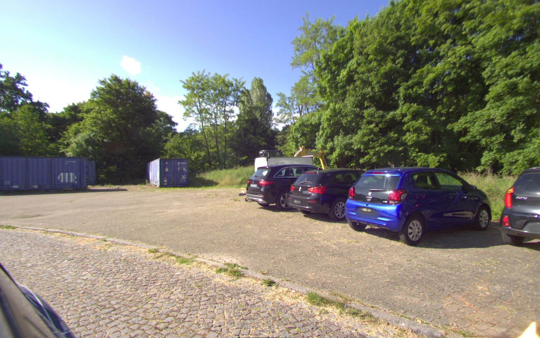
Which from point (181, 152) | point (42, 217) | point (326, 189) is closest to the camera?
point (326, 189)

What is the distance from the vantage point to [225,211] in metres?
10.7

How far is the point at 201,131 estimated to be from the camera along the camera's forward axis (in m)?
40.7

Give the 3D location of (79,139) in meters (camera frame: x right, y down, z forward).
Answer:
(-22.71, -3.40, 34.13)

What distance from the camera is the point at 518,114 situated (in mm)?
14404

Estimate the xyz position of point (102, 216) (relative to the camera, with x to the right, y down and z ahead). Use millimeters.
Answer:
(-5903, 1714, 10163)

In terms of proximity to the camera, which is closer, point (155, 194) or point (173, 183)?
point (155, 194)

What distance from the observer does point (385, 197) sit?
17.9 ft

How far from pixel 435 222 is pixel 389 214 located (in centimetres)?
95

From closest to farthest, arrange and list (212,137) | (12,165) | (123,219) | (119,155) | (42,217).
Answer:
(123,219) < (42,217) < (12,165) < (119,155) < (212,137)

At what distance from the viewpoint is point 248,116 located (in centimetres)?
4398

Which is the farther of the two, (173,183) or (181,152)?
(181,152)

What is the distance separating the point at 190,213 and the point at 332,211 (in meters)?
5.49

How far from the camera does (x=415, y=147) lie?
754 inches

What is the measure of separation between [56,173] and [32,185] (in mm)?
1687

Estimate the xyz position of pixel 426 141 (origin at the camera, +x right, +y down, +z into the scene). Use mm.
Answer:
(10487, -1687, 18347)

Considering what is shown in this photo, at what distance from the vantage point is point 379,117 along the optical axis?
2026cm

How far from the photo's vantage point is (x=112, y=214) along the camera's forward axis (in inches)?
422

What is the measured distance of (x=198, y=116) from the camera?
1612 inches

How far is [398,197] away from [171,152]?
49.9 m

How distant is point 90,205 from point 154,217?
237 inches

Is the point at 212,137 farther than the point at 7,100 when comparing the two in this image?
No

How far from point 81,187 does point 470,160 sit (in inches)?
1107
